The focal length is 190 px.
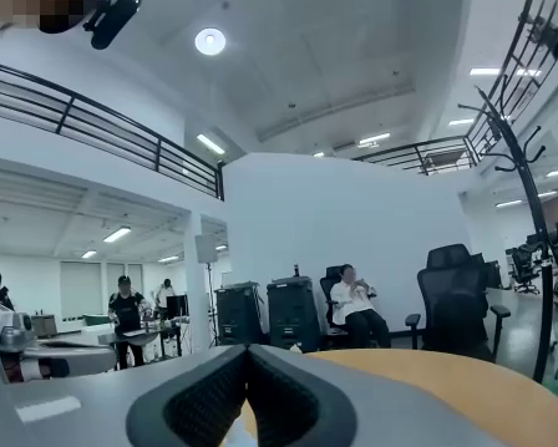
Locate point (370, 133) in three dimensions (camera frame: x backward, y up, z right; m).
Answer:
(-5.024, 2.535, 2.568)

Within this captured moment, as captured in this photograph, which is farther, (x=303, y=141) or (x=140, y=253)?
(x=303, y=141)

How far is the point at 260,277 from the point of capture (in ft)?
8.654

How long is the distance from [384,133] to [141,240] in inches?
263.14

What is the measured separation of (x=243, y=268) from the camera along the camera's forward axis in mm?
2788

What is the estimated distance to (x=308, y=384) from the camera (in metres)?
0.058

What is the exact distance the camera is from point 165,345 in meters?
1.869

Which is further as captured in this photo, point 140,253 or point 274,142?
point 274,142

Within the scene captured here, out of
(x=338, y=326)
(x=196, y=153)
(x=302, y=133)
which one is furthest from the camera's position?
(x=302, y=133)

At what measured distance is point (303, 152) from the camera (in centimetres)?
556.4

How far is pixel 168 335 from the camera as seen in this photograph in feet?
6.117

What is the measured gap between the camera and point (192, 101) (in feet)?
10.182

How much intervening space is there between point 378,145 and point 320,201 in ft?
12.145

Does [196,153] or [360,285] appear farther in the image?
[196,153]

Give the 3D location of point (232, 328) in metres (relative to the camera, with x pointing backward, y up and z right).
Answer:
(-2.036, -1.283, -0.556)

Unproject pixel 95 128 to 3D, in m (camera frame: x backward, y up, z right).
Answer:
(-1.535, 1.236, -2.070)

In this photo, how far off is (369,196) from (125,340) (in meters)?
3.313

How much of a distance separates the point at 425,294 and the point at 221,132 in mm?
4244

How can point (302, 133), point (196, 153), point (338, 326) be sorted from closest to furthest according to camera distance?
point (338, 326) → point (196, 153) → point (302, 133)

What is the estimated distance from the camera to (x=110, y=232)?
2.807m

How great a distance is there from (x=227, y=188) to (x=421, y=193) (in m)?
2.967

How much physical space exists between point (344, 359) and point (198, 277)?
218.1 cm

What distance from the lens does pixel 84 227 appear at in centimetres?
234.3
